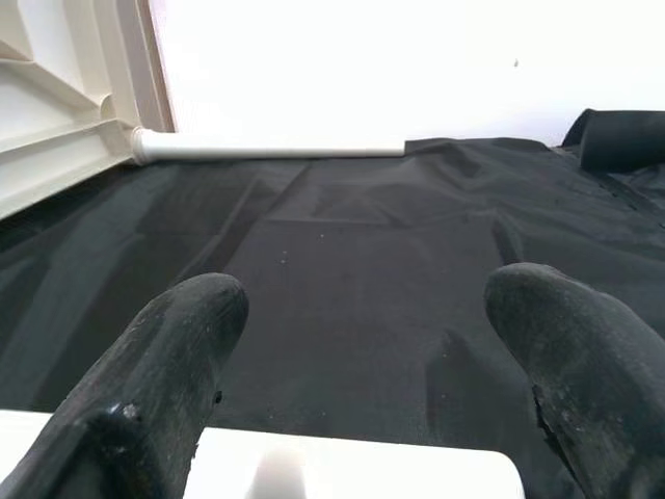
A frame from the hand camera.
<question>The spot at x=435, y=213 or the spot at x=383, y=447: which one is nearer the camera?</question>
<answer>the spot at x=383, y=447</answer>
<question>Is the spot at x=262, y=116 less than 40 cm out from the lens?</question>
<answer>nope</answer>
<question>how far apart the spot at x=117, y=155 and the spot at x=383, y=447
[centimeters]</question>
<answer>~51.3 cm</answer>
